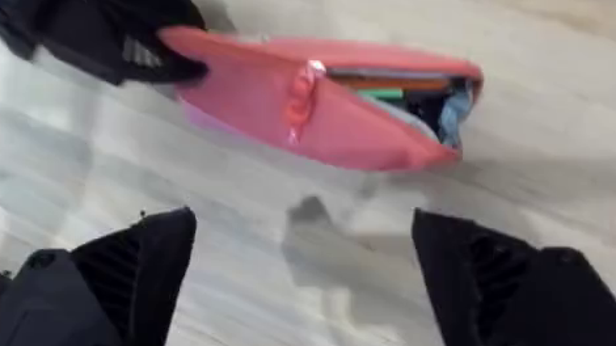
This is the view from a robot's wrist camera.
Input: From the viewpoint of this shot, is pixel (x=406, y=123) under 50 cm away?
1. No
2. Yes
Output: 2
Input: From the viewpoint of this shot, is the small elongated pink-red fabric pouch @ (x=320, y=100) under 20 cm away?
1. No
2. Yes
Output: 1
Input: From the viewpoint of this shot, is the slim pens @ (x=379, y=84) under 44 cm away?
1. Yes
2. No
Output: 1
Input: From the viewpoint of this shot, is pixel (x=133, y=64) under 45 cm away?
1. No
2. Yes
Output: 2
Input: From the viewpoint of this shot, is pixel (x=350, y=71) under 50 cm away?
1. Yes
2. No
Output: 1
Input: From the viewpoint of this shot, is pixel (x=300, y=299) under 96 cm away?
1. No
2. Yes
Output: 2
